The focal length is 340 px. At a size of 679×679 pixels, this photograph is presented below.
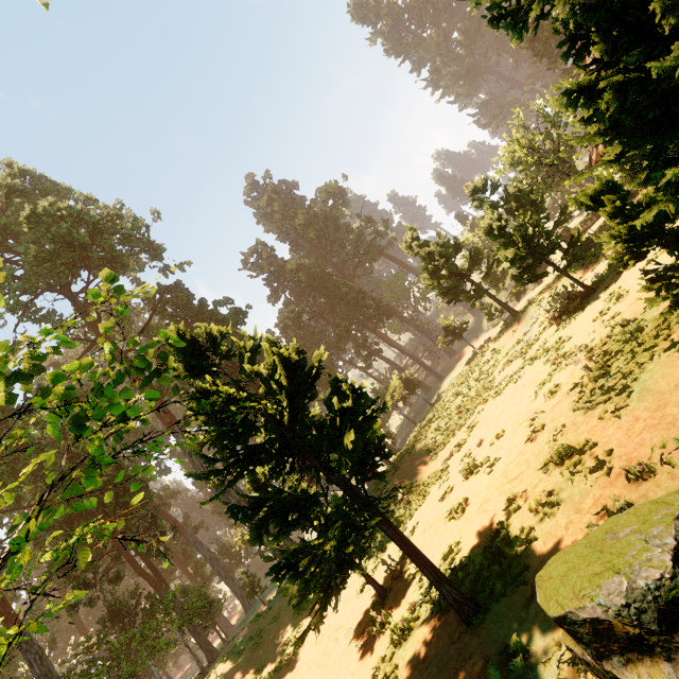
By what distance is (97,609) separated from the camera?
163 feet

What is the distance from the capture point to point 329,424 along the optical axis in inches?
259

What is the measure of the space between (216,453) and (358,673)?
702 cm

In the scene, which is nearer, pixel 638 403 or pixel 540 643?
pixel 540 643

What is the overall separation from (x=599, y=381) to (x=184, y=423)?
10109 mm

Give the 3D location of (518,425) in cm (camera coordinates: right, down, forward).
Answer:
(623, 301, 1184)

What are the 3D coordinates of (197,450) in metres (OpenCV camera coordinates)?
(-3.15, 2.47, 7.56)

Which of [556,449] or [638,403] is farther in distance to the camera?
[556,449]

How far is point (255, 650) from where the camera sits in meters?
15.8

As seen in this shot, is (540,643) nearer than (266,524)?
Yes

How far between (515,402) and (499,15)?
43.9 feet

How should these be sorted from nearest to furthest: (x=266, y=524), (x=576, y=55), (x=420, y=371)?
(x=576, y=55) → (x=266, y=524) → (x=420, y=371)

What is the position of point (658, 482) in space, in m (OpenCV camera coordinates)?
(4.86, 2.18, 5.18)

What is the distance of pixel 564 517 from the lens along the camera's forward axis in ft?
21.2

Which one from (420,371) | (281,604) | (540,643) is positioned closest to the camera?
(540,643)

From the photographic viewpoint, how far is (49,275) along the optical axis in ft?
83.9

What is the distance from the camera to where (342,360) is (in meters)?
54.3

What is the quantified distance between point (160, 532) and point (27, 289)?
21106 mm

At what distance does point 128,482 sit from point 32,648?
11206 mm

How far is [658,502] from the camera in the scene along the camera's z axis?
432 centimetres

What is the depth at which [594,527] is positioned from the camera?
5.53 meters

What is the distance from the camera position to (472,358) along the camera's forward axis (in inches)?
1396

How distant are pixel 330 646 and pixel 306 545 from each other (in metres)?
10.3
